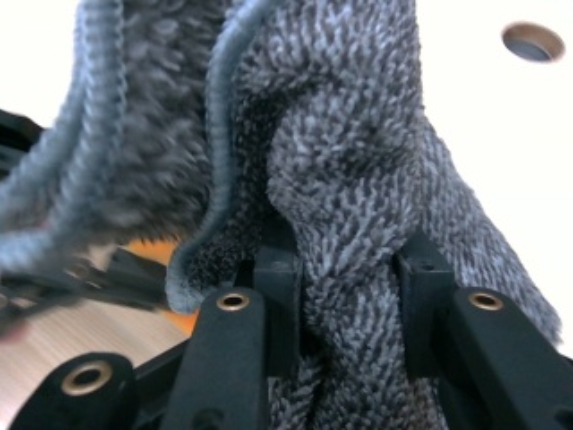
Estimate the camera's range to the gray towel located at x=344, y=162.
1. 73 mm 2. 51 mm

1

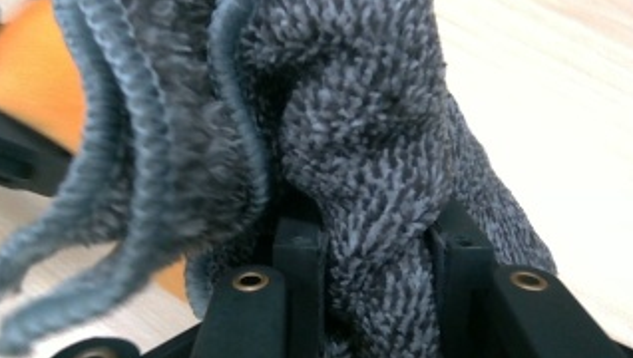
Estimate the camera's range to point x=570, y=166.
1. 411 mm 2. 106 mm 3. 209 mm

3

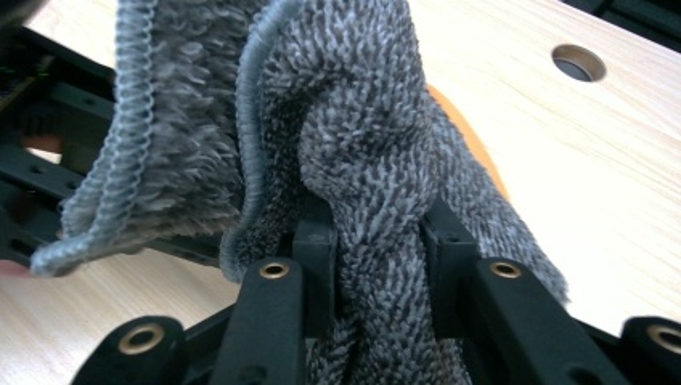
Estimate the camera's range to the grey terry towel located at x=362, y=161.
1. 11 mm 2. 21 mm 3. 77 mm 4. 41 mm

3

